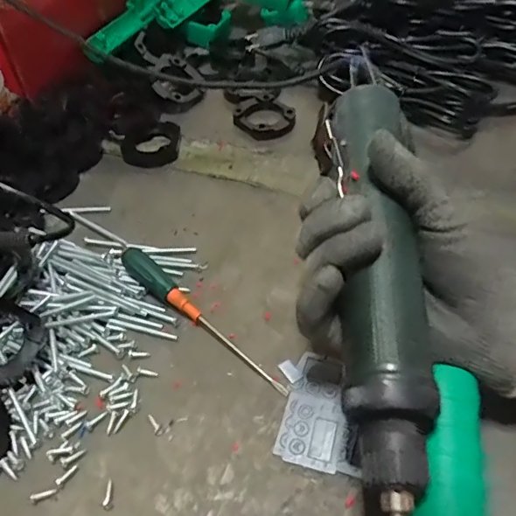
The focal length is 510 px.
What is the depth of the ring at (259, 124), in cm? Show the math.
Opposite edges: (232, 116), (295, 120)
Real span parallel to the image plane ≈ 6.1 cm
Span in the image = √((295 - 232)² + (120 - 116)²) = 63 px
Depth = focal length × real span / span in the image = 510 × 6.1 / 63 = 49.4 cm
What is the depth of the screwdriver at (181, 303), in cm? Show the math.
Opposite edges: (128, 247), (282, 395)
Real span parallel to the image plane ≈ 13.9 cm
Span in the image = √((282 - 128)² + (395 - 247)²) = 214 px
Depth = focal length × real span / span in the image = 510 × 13.9 / 214 = 33.1 cm
